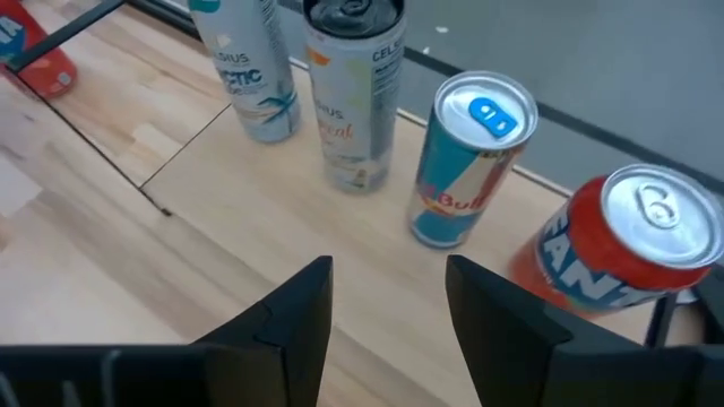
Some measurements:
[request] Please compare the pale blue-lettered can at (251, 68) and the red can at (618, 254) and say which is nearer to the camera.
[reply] Closer: the red can
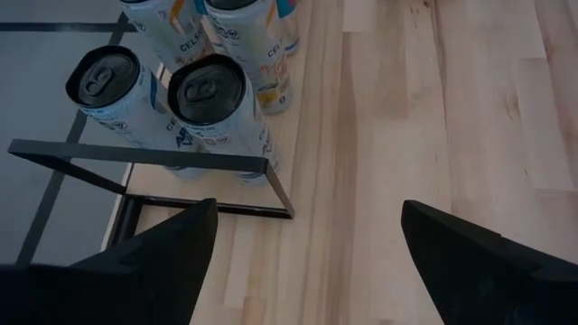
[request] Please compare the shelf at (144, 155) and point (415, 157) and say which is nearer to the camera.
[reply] Closer: the shelf at (144, 155)
